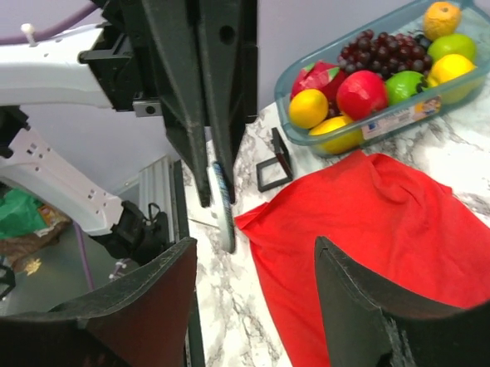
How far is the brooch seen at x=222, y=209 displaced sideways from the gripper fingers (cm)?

Left: 1.2 centimeters

